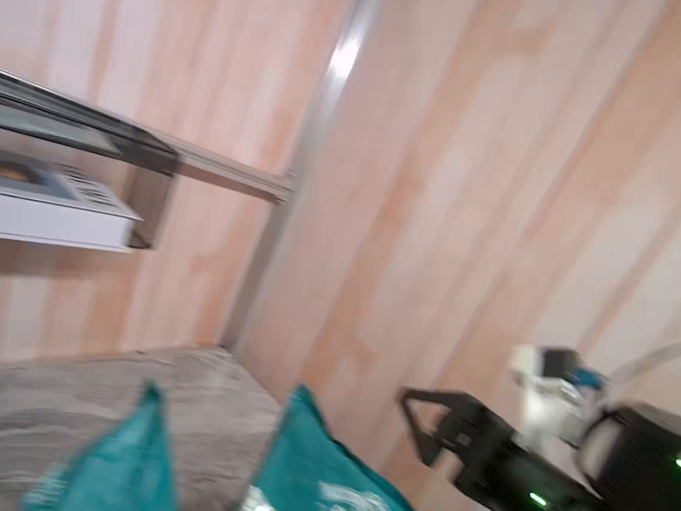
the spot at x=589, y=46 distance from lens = 0.674 meters.
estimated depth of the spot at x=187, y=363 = 0.751 meters.
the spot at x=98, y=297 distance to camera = 0.625 meters.
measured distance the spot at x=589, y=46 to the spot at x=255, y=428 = 0.753 meters.
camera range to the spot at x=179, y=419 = 0.607 meters.
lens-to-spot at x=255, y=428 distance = 0.683 meters.
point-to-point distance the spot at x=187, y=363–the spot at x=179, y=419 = 0.158 meters.
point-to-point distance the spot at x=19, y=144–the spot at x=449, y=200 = 0.641 meters.
